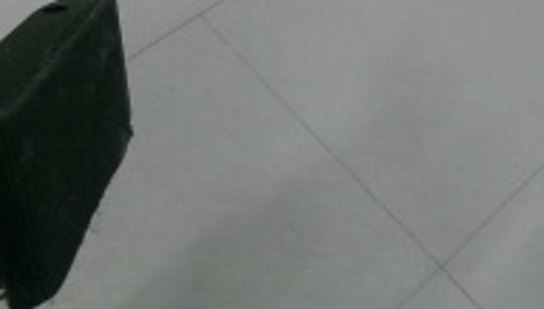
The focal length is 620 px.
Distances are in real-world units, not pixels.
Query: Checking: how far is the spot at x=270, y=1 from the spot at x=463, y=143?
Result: 0.067 m
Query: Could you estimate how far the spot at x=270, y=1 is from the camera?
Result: 0.173 m
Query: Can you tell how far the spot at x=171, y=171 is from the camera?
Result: 0.151 m
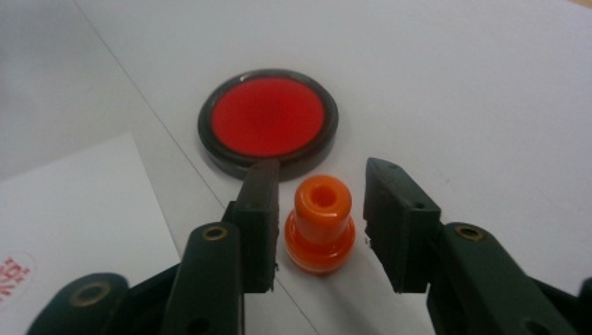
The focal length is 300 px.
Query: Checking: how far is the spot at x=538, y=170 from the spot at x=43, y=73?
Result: 0.288 m
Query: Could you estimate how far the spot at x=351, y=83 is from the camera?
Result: 0.182 m
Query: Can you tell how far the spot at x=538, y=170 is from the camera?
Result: 0.142 m
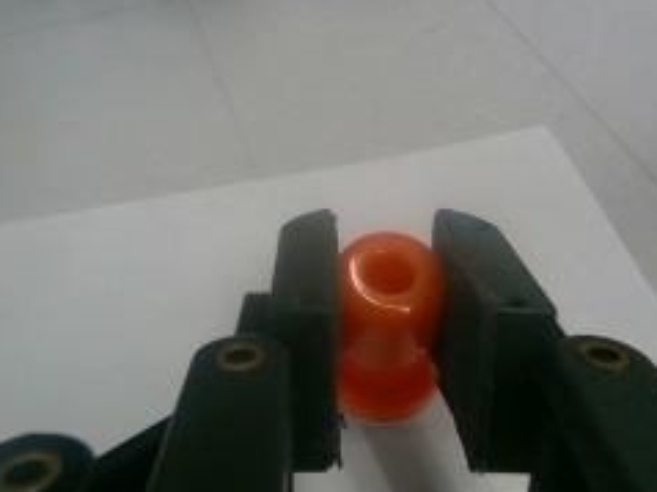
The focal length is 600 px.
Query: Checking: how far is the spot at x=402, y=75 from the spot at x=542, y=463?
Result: 0.124 m
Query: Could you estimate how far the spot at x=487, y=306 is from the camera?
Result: 0.072 m
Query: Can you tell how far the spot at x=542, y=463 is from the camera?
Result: 0.073 m
